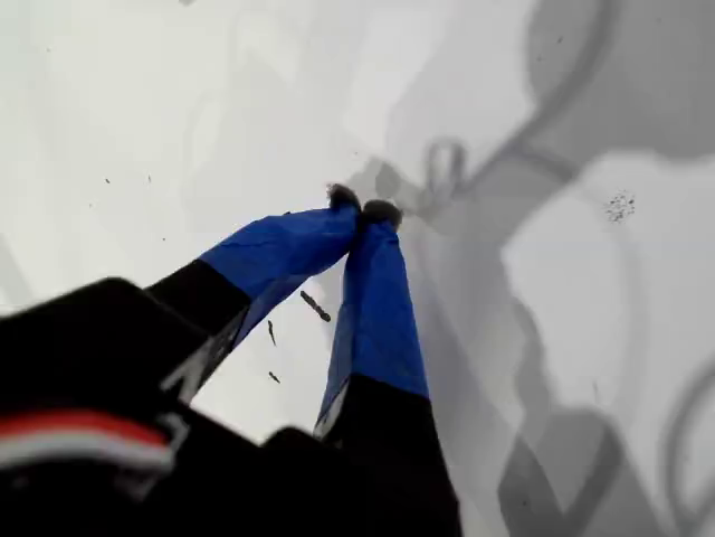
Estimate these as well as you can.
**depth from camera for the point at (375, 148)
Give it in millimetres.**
187 millimetres

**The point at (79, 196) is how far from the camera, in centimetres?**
30.4 centimetres

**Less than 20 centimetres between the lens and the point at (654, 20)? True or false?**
true

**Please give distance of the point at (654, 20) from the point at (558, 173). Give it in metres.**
0.043 metres

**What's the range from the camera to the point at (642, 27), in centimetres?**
13.9 centimetres

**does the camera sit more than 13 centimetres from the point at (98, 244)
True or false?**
true

